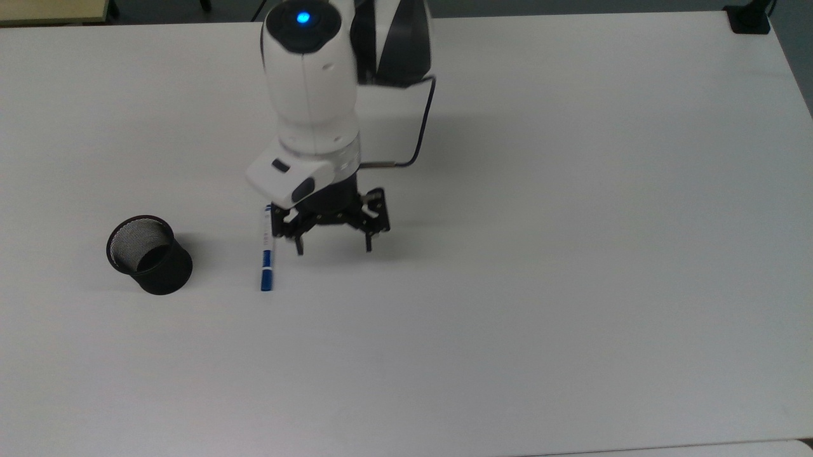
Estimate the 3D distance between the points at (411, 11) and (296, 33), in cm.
13.8
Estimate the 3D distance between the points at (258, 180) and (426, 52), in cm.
21.9
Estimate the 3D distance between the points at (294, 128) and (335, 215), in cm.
16.2
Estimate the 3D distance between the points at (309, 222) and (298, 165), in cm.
13.1
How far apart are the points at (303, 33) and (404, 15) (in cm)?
12.8
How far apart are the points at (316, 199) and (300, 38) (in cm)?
20.0
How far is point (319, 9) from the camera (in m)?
0.505
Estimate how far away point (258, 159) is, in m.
0.597
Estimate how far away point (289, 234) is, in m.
0.726
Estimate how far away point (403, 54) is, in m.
0.581
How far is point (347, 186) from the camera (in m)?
0.642
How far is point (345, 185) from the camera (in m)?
0.636
